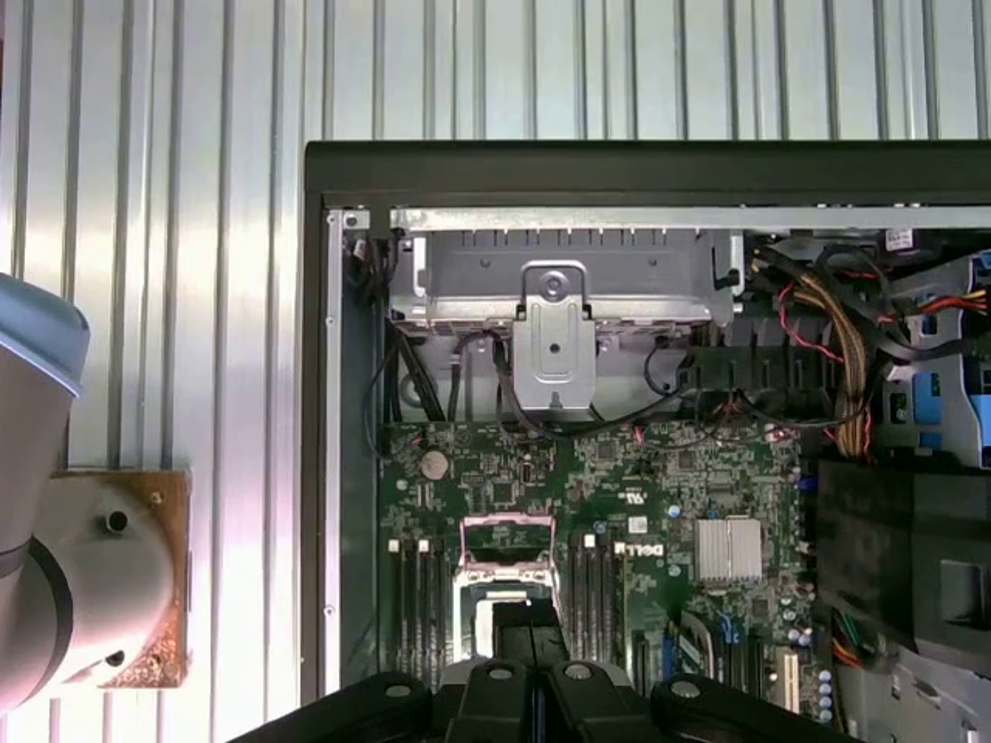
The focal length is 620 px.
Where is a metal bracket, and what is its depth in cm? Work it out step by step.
Location: (555, 325)
Opposite edges: (554, 260), (554, 409)
Span in the image = 409 − 260 = 149 px
Actual span ≈ 8.8 cm
Distance = focal length × actual span ÷ span in the image = 620 × 8.8 ÷ 149 = 36.6 cm
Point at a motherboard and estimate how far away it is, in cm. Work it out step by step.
Location: (658, 530)
Opposite edges: (381, 545), (805, 574)
Span in the image = √((805 − 381)² + (574 − 545)²) = 425 px
Actual span ≈ 30.2 cm
Distance = focal length × actual span ÷ span in the image = 620 × 30.2 ÷ 425 = 44.1 cm
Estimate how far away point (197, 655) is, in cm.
45.3
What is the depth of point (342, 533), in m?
0.302
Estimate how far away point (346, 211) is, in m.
0.300
